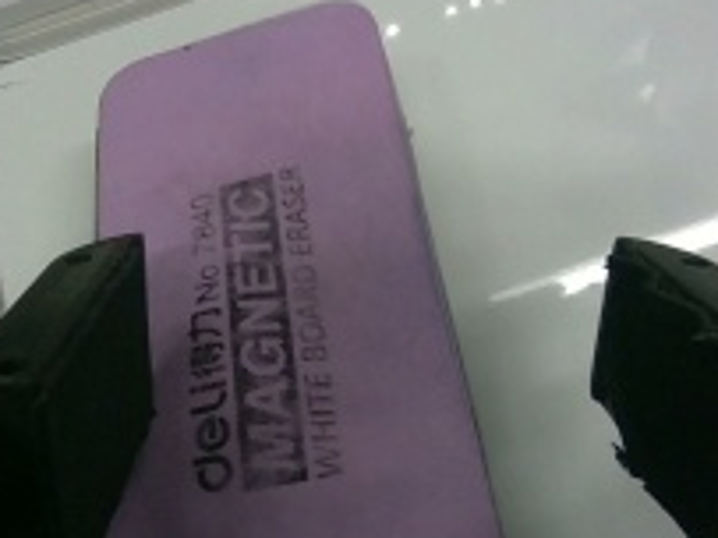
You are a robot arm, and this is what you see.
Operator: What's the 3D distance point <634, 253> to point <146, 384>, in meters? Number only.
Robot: 0.061
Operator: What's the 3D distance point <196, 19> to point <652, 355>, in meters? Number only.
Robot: 0.130
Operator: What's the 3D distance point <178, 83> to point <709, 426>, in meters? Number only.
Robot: 0.100
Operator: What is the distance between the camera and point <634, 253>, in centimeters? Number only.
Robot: 9.4
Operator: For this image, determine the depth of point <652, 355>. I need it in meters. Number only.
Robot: 0.089
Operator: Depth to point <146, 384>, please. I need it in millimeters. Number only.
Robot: 93
